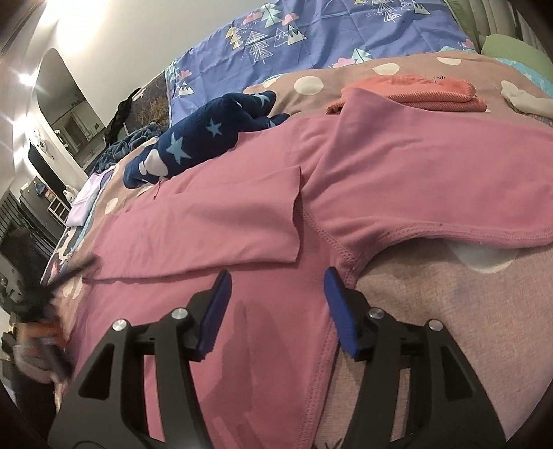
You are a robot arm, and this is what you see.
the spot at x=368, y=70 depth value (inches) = 14.8
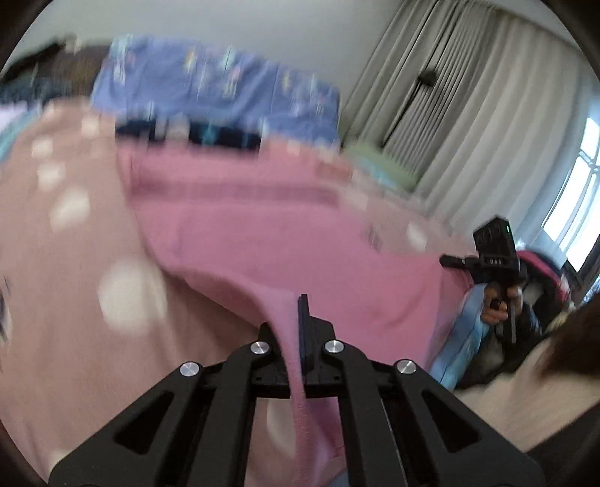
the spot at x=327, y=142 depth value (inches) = 52.9
